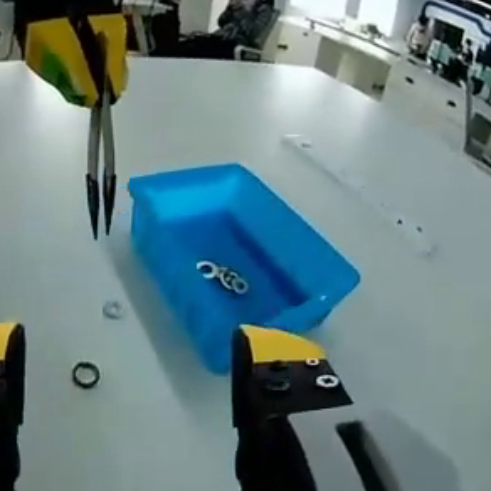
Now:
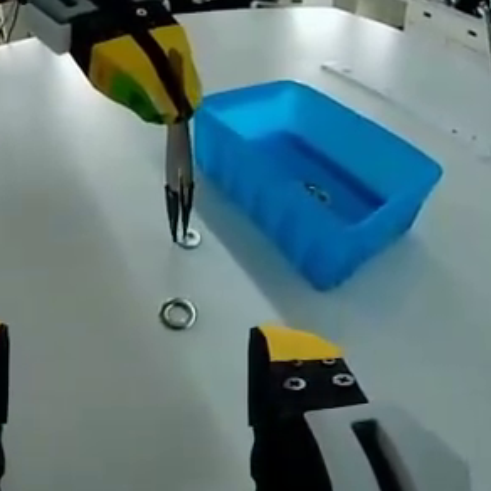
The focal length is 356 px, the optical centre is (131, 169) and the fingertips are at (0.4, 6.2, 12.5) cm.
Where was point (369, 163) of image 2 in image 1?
[294, 258]
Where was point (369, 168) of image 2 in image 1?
[293, 263]
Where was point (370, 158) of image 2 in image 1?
[296, 255]
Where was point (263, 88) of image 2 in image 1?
[208, 171]
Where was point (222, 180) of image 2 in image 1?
[148, 255]
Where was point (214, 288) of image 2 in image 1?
[121, 356]
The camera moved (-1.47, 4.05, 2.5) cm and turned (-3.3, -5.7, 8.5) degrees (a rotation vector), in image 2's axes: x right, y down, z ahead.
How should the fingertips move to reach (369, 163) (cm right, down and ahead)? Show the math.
In image 1: (294, 258)
Lens distortion: too large to triangulate
Depth ≈ 23.1 cm
Right of the camera ≈ 18.4 cm
Down from the camera ≈ -0.4 cm
Offset = (right, down, depth) - fingertips = (18.4, -0.4, 23.1) - (0.4, 6.2, 12.5) = (18.0, -6.6, 10.6) cm
Between the fingers? no
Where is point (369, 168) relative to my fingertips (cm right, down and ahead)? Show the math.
In image 1: (293, 263)
Lens distortion: too large to triangulate
Depth ≈ 23.2 cm
Right of the camera ≈ 18.5 cm
Down from the camera ≈ 0.0 cm
Offset = (right, down, depth) - fingertips = (18.5, 0.0, 23.2) - (0.4, 6.2, 12.5) = (18.1, -6.2, 10.7) cm
Between the fingers? no
